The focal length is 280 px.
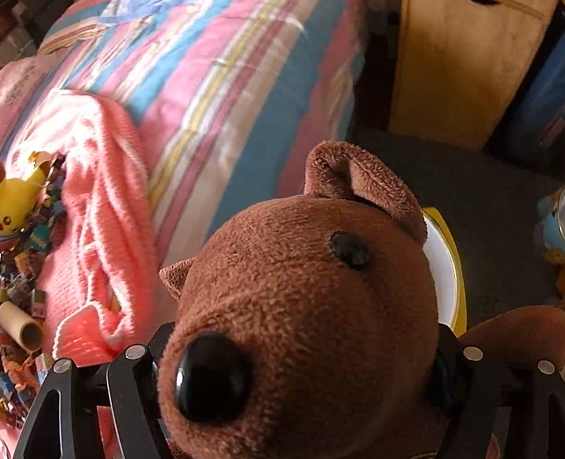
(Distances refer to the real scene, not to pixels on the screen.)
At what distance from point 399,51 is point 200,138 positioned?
0.56m

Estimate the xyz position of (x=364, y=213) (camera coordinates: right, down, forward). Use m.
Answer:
(0.025, -0.005, 0.083)

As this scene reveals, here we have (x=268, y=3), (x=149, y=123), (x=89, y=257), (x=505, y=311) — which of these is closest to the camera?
(x=89, y=257)

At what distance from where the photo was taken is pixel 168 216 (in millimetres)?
282

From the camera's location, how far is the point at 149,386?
69 mm

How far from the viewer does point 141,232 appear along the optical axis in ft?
0.85

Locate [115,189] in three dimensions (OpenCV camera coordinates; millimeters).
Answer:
(-182, -42, 268)

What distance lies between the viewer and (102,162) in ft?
0.95

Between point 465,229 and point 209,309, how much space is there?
83.6 centimetres

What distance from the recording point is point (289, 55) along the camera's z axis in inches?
14.27

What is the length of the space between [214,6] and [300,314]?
62.9cm

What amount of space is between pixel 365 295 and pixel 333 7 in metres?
0.58

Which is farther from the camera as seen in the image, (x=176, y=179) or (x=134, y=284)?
(x=176, y=179)

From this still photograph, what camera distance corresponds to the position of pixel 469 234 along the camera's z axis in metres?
0.69

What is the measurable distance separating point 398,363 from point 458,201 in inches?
33.04

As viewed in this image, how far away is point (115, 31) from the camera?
0.59 metres

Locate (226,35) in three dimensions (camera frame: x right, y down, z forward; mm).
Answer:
(-96, -306, 368)

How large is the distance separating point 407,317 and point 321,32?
1.639ft

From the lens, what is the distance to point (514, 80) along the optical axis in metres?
0.45

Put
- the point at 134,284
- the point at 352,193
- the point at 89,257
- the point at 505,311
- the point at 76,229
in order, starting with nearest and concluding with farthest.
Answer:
1. the point at 352,193
2. the point at 134,284
3. the point at 89,257
4. the point at 76,229
5. the point at 505,311

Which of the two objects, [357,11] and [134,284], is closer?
[134,284]

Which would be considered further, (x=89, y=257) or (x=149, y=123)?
(x=149, y=123)

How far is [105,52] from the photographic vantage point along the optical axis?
21.59 inches
